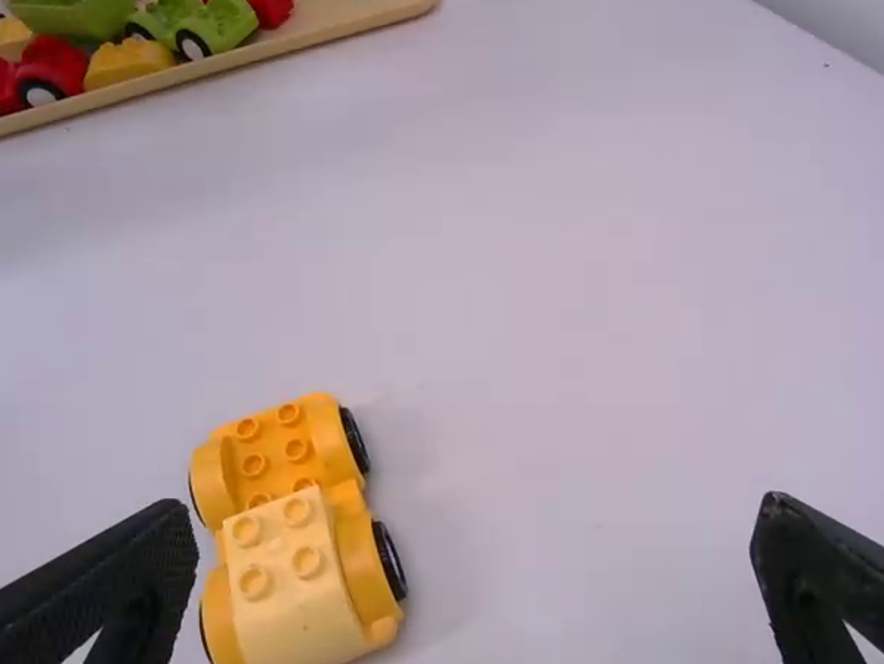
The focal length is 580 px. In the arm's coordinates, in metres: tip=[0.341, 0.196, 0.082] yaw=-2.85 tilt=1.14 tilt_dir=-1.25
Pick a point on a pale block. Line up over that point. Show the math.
Pale block: at (290, 592)
Going straight down, the gripper lands at: (498, 656)
Gap right in the image ≈ -0.059 m
Gap up in the image ≈ 0.012 m
Image right, in the arm's axes = (cos(yaw), sin(yaw)) = (cos(-2.85), sin(-2.85)) = (-0.958, -0.287)
Image up, in the arm's axes = (-sin(yaw), cos(yaw)) = (0.287, -0.958)
Move = gap right × image right + gap up × image up = -0.059 × (-0.958, -0.287) + 0.012 × (0.287, -0.958) = (0.060, 0.005) m
New position = tip + move = (0.341, 0.196) + (0.060, 0.005) = (0.401, 0.201) m
Length of the move = √(0.060² + 0.005²) = 0.060 m
Already lined up (within 0.02 m)? 0.060 ≥ 0.02, so no
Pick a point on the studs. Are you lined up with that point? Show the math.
Studs: at (299, 510)
Going straight down, the gripper lands at: (498, 656)
Gap right in the image ≈ -0.061 m
Gap up in the image ≈ 0.035 m
Image right, in the arm's axes = (cos(yaw), sin(yaw)) = (cos(-2.85), sin(-2.85)) = (-0.958, -0.287)
Image up, in the arm's axes = (-sin(yaw), cos(yaw)) = (0.287, -0.958)
Move = gap right × image right + gap up × image up = -0.061 × (-0.958, -0.287) + 0.035 × (0.287, -0.958) = (0.068, -0.016) m
New position = tip + move = (0.341, 0.196) + (0.068, -0.016) = (0.409, 0.180) m
Length of the move = √(0.068² + (-0.016)²) = 0.070 m
Lined up (within 0.02 m)? 0.070 ≥ 0.02, so no
